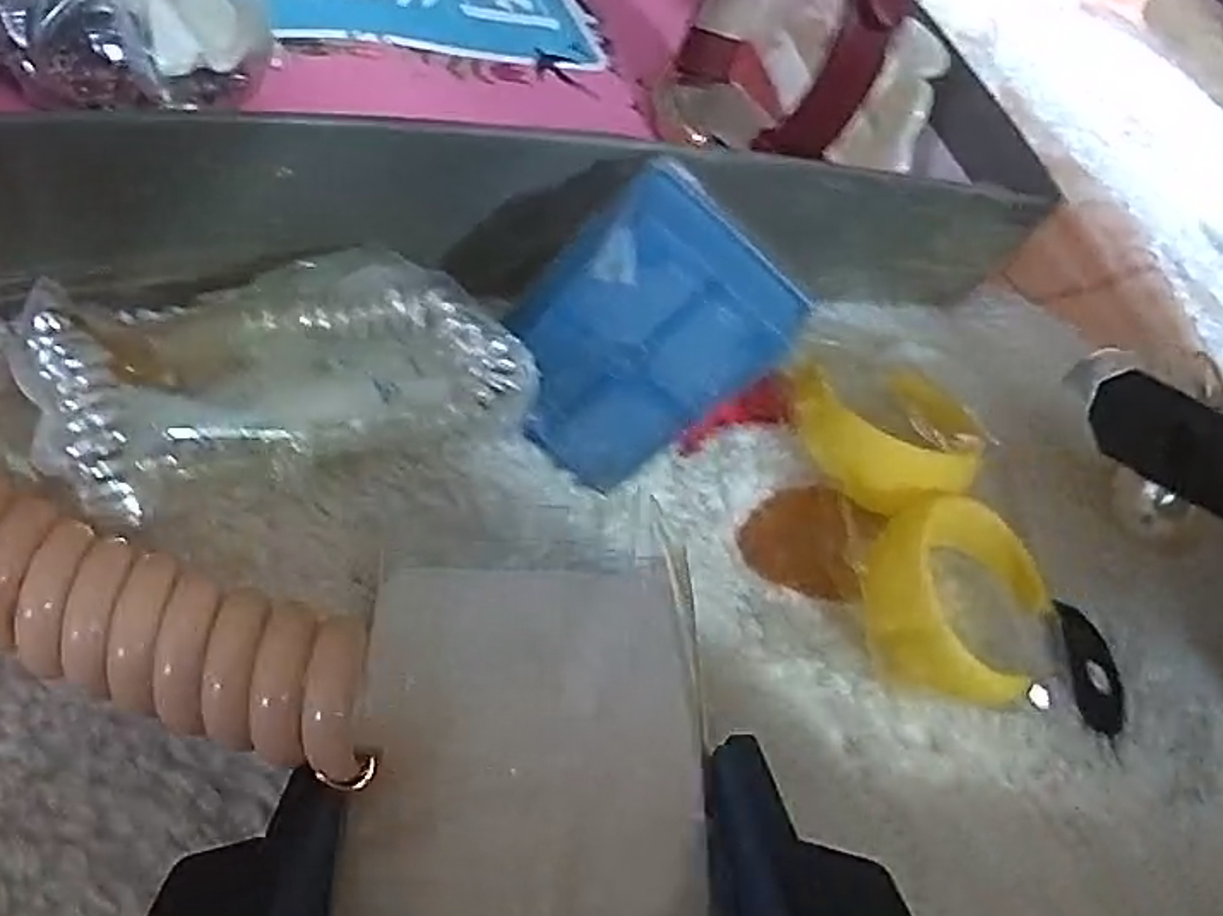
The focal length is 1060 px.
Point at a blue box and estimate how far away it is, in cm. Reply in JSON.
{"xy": [656, 344], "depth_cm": 14.4}
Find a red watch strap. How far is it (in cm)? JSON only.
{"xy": [845, 11], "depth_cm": 17.9}
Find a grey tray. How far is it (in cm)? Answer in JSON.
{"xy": [117, 225], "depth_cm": 12.7}
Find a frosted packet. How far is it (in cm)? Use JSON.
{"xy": [536, 832], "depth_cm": 10.8}
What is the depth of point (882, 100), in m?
0.216
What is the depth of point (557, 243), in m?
0.161
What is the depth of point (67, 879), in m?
0.104
